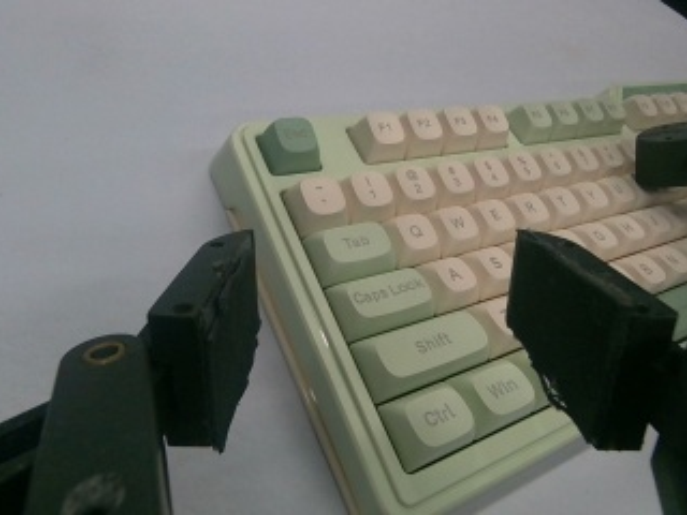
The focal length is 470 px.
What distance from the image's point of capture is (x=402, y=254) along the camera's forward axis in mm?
154

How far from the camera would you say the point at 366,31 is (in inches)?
12.01

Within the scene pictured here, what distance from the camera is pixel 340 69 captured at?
0.882 ft

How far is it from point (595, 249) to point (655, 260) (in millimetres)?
28

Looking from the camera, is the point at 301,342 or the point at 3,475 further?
the point at 301,342

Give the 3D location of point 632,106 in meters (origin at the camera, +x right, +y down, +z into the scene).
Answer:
(0.156, -0.082, 0.253)

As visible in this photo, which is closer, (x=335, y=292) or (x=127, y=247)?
(x=335, y=292)

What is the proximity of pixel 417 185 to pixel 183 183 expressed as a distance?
0.093 metres

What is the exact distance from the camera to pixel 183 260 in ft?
0.541

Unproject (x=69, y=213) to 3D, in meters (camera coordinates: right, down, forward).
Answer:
(-0.098, -0.016, 0.164)

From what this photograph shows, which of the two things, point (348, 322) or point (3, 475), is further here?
point (348, 322)

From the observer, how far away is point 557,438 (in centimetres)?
13.6

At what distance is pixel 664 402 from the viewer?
69 millimetres

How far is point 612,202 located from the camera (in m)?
0.203

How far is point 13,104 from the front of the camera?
0.616 feet

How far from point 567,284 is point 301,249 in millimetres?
83

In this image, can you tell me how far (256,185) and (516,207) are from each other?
3.90 inches

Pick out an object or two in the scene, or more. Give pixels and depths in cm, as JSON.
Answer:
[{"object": "keyboard", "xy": [441, 312], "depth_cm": 14.8}]
